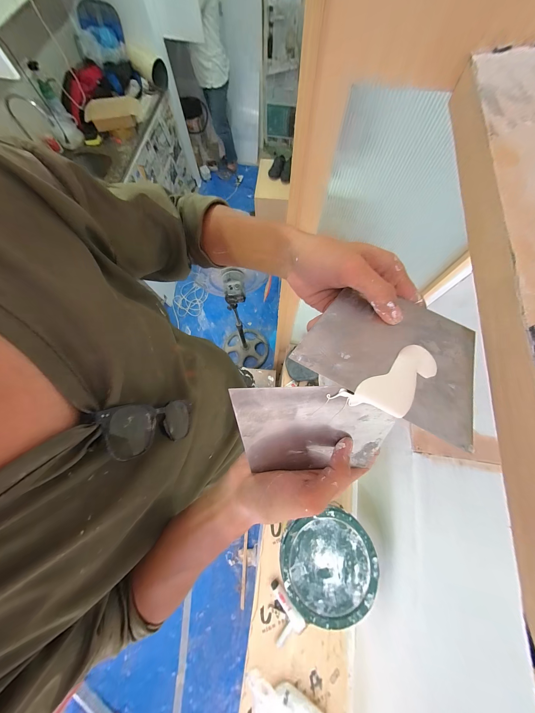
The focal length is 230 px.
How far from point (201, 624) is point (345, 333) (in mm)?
2457

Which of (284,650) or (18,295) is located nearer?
(18,295)

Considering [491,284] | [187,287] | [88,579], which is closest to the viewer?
[88,579]

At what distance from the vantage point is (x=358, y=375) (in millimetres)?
173

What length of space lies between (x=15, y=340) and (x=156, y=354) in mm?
118

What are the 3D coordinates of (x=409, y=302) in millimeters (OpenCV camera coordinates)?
(123, -47, 198)

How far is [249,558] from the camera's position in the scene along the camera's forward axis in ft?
5.728

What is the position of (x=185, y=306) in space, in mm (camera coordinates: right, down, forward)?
(-875, -534, 2452)

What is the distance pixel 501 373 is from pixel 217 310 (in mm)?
2504

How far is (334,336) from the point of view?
182mm

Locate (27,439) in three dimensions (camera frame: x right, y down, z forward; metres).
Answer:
(-0.147, 0.051, 0.140)

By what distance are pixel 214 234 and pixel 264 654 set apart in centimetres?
148.1

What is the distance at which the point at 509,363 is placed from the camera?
0.176 meters

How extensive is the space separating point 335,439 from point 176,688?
8.865 ft

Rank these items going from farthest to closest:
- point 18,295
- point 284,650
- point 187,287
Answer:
1. point 187,287
2. point 284,650
3. point 18,295

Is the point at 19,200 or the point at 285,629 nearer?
the point at 19,200

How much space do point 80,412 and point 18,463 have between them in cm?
4.2

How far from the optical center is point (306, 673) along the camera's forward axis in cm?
89.1

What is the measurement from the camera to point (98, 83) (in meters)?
1.728

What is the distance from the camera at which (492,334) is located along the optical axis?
7.51 inches

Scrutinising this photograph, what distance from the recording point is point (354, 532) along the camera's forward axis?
0.762 meters

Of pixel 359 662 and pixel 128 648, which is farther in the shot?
pixel 128 648

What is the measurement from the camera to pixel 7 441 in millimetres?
132
